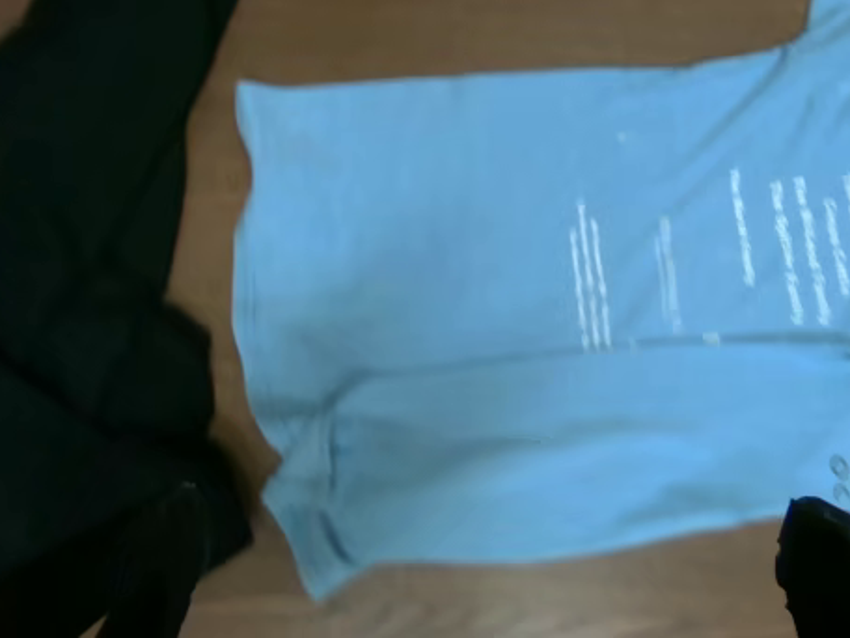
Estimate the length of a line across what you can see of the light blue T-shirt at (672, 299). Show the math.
Actual size ~ 35.1 cm
Opposite edges: (647, 69), (699, 531)
Size in the image = sqrt((699 - 647)**2 + (531 - 69)**2) = 465 px
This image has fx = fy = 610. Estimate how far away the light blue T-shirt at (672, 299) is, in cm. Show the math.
Distance = focal length * actual size / size in the image = 610 * 35.1 / 465 = 46.0 cm
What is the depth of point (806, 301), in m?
0.46
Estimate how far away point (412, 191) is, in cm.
44.9
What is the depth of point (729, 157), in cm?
46.6
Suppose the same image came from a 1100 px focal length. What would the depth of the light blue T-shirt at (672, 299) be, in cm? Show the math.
Distance = focal length * actual size / size in the image = 1100 * 35.1 / 465 = 83.0 cm
